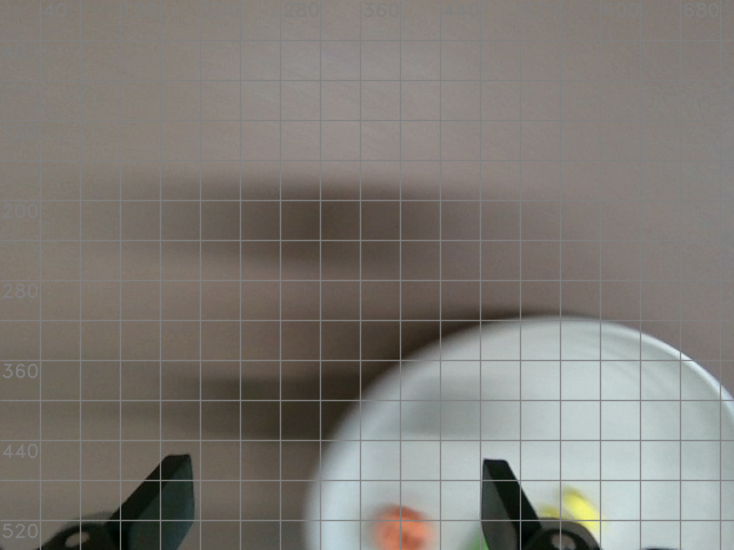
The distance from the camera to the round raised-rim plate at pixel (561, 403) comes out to 22.6 cm.
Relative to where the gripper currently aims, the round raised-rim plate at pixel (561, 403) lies 9.8 cm to the right and 0.0 cm up.
